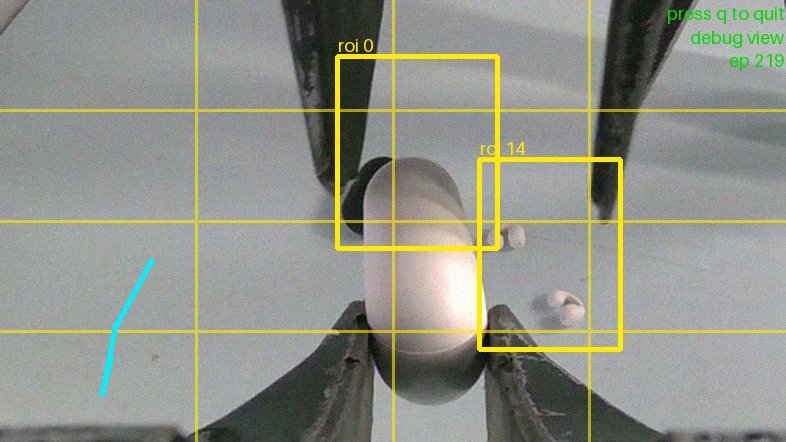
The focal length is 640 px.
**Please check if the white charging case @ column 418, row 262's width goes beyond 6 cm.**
No

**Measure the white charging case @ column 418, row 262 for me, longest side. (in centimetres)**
Approx. 5.6 cm

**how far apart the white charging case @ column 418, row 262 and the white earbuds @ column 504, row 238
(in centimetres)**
Approx. 35.0 cm

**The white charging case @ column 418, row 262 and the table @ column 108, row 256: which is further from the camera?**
The table

